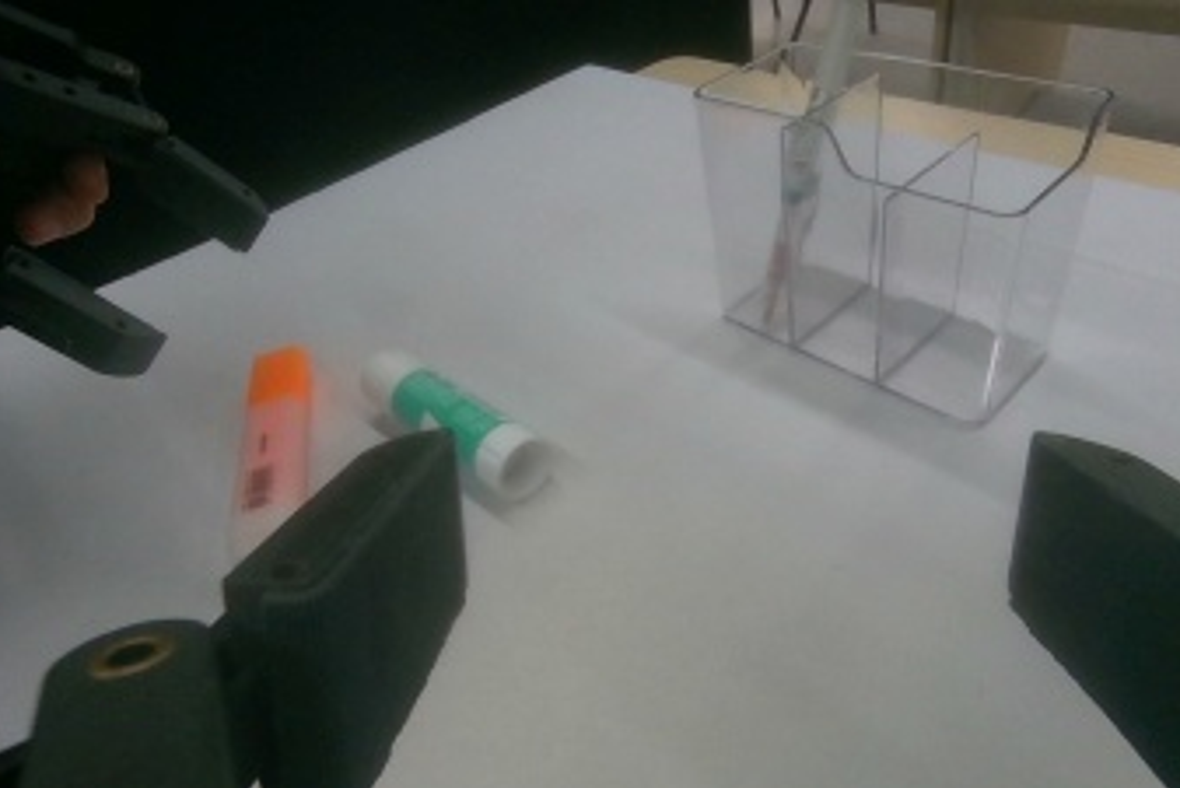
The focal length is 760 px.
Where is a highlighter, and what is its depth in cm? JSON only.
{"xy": [274, 450], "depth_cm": 29.8}
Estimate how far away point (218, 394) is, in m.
0.355
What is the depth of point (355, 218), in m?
0.473
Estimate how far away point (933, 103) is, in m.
0.277
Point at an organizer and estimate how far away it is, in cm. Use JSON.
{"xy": [1048, 194], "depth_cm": 22.2}
